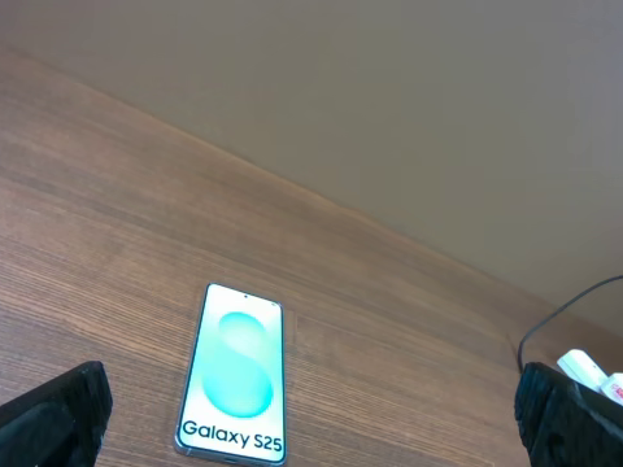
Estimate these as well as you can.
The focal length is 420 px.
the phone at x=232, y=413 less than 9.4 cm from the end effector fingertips No
